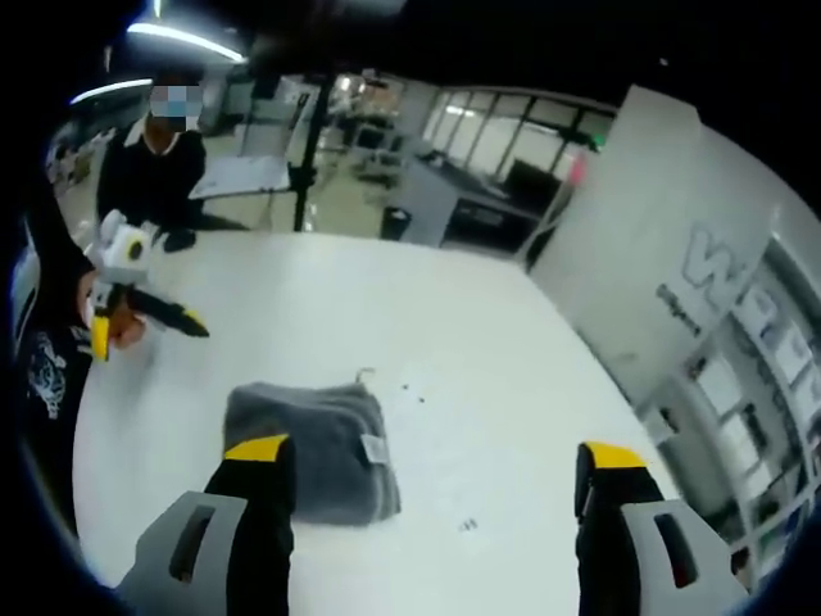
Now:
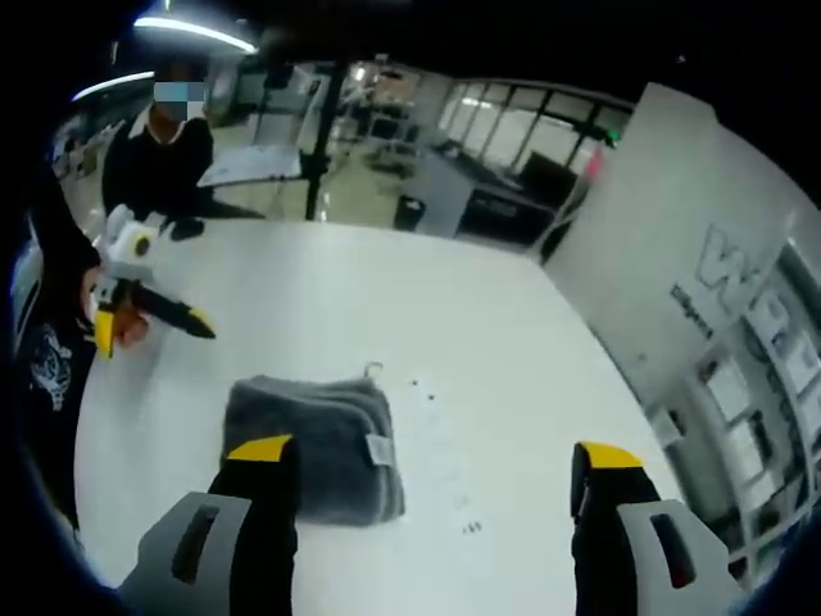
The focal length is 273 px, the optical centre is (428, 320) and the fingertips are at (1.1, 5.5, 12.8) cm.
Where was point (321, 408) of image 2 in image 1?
[316, 412]
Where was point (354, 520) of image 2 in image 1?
[351, 518]
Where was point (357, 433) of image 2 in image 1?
[352, 433]
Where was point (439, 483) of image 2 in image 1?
[433, 482]
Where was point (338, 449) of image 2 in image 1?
[333, 449]
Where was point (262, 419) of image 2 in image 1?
[260, 421]
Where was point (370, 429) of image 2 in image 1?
[364, 429]
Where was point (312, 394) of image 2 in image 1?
[307, 399]
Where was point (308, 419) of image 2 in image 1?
[304, 421]
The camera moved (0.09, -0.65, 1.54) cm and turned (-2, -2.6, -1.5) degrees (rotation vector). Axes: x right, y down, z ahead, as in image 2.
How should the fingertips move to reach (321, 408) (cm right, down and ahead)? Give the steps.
Same point in image 1: (316, 412)
Lens distortion: too large to triangulate
Depth by eye ≈ 26.7 cm
Right of the camera ≈ -11.6 cm
Down from the camera ≈ 9.5 cm
From the fingertips = (right, down, depth) − fingertips = (-11.6, 9.5, 26.7) − (1.1, 5.5, 12.8) = (-12.7, 4.0, 13.9) cm
Would the fingertips close on that exact spot? no
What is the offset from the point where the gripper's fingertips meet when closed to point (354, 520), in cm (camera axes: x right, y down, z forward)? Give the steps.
Same point in image 1: (351, 518)
Lens distortion: too large to triangulate
Depth by eye ≈ 21.5 cm
Right of the camera ≈ -7.6 cm
Down from the camera ≈ 20.4 cm
From the fingertips = (right, down, depth) − fingertips = (-7.6, 20.4, 21.5) − (1.1, 5.5, 12.8) = (-8.7, 14.9, 8.7) cm
Would the fingertips close on that exact spot? no
